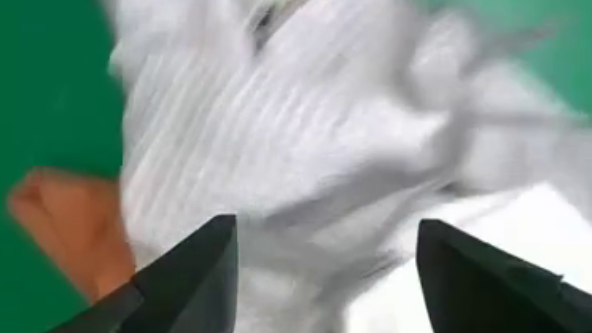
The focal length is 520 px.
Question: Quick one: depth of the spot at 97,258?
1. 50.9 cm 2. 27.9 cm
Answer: 2.

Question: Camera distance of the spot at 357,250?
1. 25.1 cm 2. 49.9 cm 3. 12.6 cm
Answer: 1.

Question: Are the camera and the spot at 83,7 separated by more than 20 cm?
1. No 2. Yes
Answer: 2.

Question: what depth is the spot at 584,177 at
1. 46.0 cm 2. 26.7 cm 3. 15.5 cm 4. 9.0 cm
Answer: 2.

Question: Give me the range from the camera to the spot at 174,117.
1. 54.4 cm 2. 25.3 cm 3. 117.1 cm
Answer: 2.

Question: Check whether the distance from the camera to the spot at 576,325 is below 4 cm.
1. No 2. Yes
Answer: 1.

